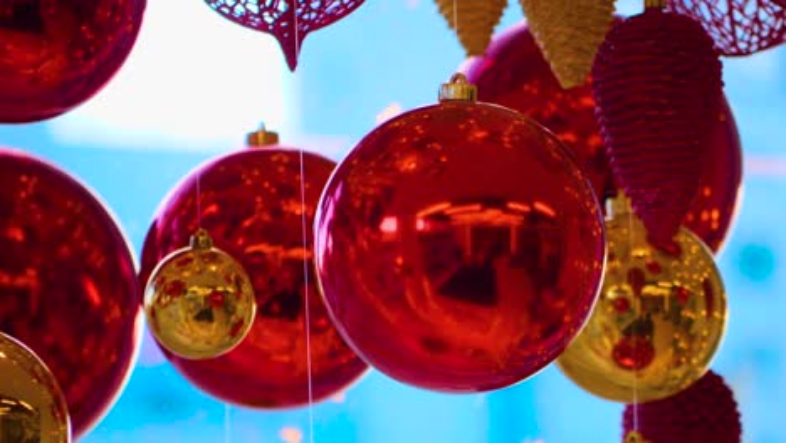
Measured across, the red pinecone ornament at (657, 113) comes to 0.08 meters.
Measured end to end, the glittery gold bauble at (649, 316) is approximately 0.14 meters.
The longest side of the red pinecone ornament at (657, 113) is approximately 0.16 meters.
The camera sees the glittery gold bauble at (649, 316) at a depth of 1.53 meters.
